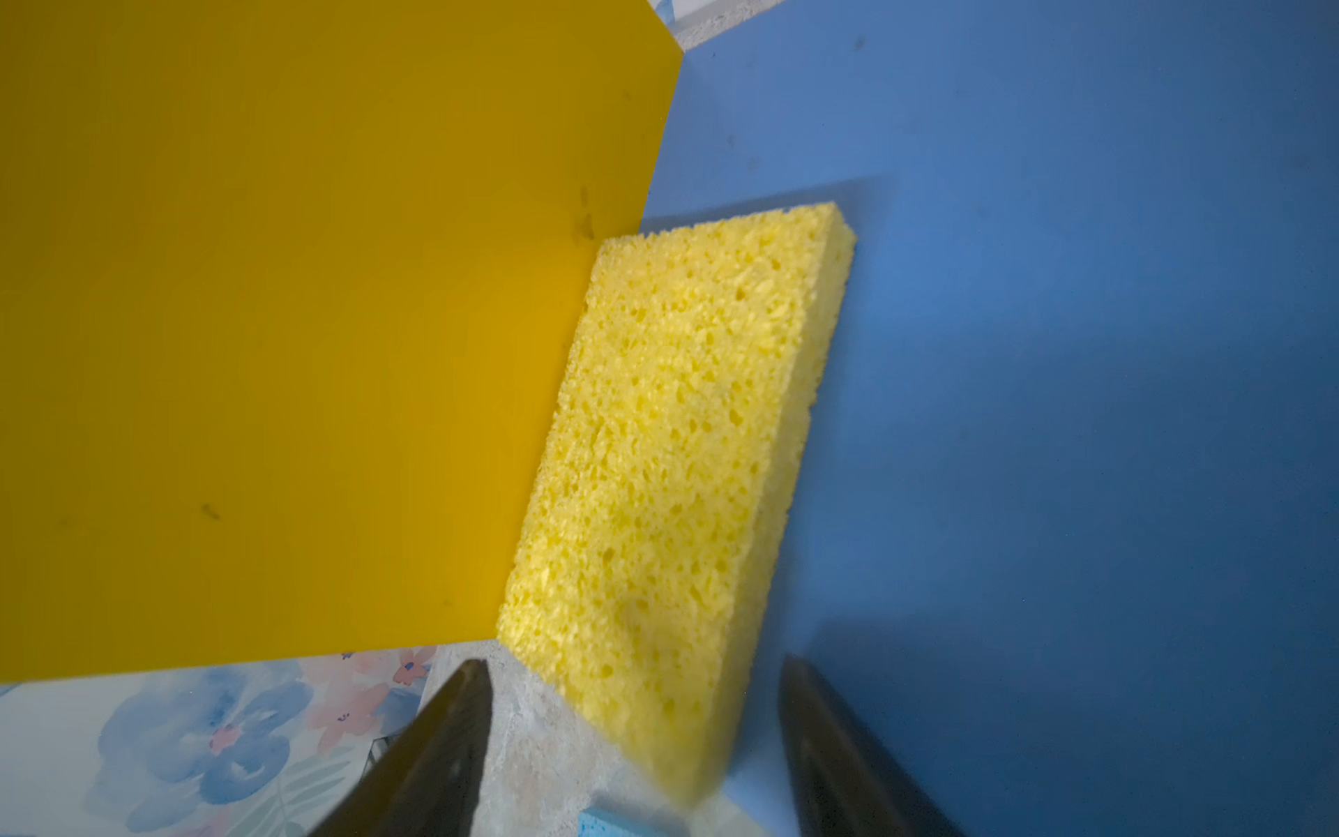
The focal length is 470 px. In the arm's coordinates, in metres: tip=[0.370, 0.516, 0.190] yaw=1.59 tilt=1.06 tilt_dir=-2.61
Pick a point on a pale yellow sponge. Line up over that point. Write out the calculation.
Pale yellow sponge: pixel (653, 527)
Going straight down, the gripper lands at: (658, 682)
Gap right in the picture: about 0.001 m
Gap up in the picture: about 0.031 m
Picture right, in the arm's axes = (cos(yaw), sin(yaw)) = (cos(1.59), sin(1.59)) = (-0.019, 1.000)
Picture up, in the arm's axes = (-sin(yaw), cos(yaw)) = (-1.000, -0.019)
Move = gap right * picture right + gap up * picture up = 0.001 * (-0.019, 1.000) + 0.031 * (-1.000, -0.019) = (-0.031, 0.000) m
Target = tip + move = (0.370, 0.516) + (-0.031, 0.000) = (0.339, 0.516) m
Length of the move = sqrt((-0.031)^2 + 0.000^2) = 0.031 m
Lined up before moving (within 0.02 m)? 0.031 >= 0.02, so no
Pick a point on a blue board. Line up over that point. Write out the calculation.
Blue board: pixel (1057, 585)
Going straight down, the gripper lands at: (658, 682)
Gap right in the picture: about 0.071 m
Gap up in the picture: about 0.016 m
Picture right, in the arm's axes = (cos(yaw), sin(yaw)) = (cos(1.59), sin(1.59)) = (-0.019, 1.000)
Picture up, in the arm's axes = (-sin(yaw), cos(yaw)) = (-1.000, -0.019)
Move = gap right * picture right + gap up * picture up = 0.071 * (-0.019, 1.000) + 0.016 * (-1.000, -0.019) = (-0.017, 0.071) m
Target = tip + move = (0.370, 0.516) + (-0.017, 0.071) = (0.353, 0.587) m
Length of the move = sqrt((-0.017)^2 + 0.071^2) = 0.073 m
Lined up before moving (within 0.02 m)? 0.073 >= 0.02, so no
